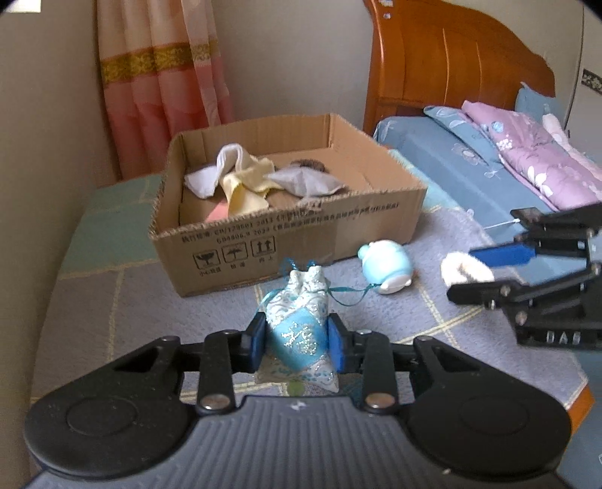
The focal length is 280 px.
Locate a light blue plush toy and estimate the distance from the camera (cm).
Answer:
[386, 269], 23.3 cm

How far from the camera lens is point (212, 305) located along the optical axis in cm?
24.4

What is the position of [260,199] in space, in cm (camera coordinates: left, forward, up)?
(4.2, 31.0, 6.0)

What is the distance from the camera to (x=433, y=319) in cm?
23.6

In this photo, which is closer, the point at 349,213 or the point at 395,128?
the point at 349,213

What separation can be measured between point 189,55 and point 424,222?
638mm

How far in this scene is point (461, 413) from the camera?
49mm

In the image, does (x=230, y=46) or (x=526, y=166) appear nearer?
(x=526, y=166)

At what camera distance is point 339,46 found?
92.3 cm

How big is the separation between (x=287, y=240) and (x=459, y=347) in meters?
0.184

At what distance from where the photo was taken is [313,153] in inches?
17.29

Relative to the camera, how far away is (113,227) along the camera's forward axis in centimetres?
32.3

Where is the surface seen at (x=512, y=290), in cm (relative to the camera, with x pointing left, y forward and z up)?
(-12.6, 12.8, -2.2)

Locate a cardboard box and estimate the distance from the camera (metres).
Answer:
(286,233), 0.233 metres

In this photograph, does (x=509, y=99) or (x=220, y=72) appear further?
(x=509, y=99)

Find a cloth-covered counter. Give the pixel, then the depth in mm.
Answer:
(113, 301), 241 mm

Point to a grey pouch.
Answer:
(301, 179)

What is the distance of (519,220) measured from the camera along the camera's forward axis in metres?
0.539

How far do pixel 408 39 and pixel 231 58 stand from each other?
71.0cm

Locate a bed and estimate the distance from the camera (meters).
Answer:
[470, 170], 0.728 meters

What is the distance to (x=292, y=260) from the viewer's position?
0.838ft

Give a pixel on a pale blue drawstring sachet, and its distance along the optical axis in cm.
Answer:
(297,323), 12.9 cm

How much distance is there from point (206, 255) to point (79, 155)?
421 mm
